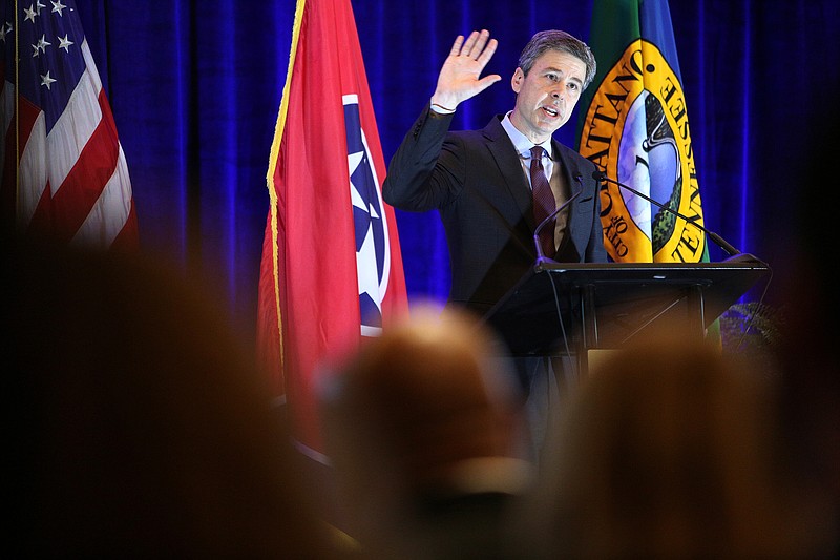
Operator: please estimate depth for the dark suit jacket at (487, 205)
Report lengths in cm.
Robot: 316
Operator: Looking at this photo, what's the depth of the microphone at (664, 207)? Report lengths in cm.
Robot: 269
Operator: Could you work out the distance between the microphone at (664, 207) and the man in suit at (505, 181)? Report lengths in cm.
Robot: 59
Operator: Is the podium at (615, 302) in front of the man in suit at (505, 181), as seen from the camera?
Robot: Yes
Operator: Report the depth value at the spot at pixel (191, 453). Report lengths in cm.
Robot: 120
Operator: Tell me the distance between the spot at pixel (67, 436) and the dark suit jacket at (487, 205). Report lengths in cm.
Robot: 206
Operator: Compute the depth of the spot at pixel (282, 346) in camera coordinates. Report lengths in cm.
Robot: 355
